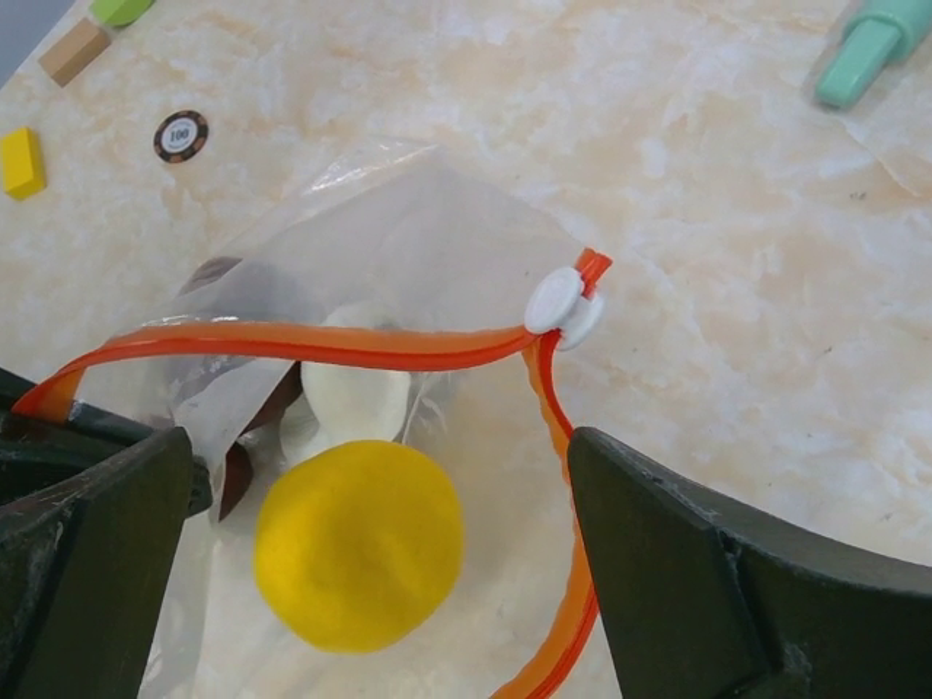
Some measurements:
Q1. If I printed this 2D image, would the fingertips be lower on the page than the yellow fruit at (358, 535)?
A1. No.

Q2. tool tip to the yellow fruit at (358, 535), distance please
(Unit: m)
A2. Looks like 0.071 m.

